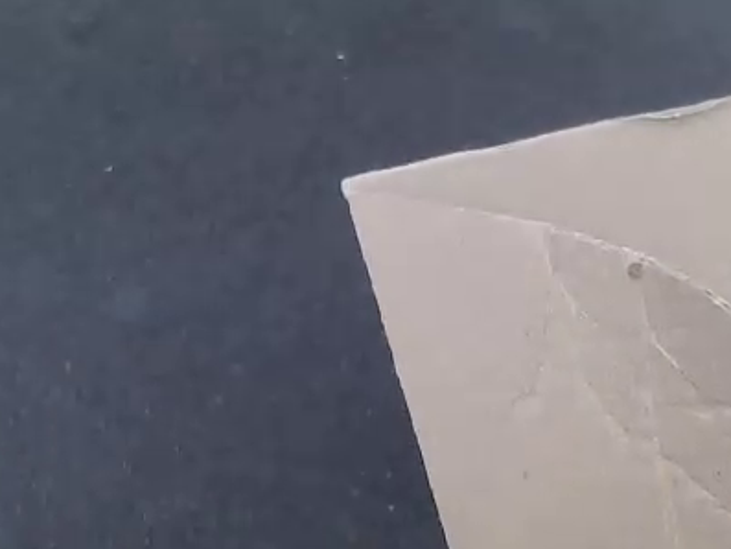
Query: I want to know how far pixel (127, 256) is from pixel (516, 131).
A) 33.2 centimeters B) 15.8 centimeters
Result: B)
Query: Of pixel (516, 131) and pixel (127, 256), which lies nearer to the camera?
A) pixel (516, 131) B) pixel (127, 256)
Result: B)
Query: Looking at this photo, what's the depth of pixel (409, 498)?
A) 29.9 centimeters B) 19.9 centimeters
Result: A)
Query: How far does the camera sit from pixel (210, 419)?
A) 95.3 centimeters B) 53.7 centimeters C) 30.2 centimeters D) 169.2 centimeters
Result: C)
